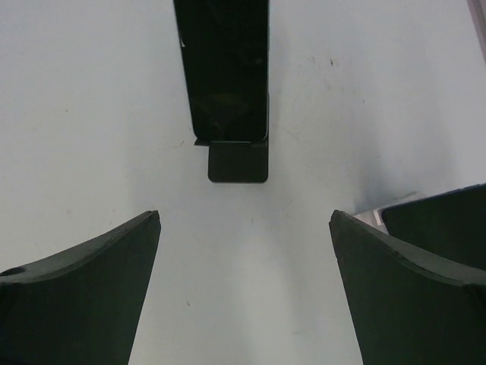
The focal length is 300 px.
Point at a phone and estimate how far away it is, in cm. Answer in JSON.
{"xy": [223, 33], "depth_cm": 22.9}
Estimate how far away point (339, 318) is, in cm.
31.9
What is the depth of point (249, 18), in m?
0.22
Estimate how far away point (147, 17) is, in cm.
39.8
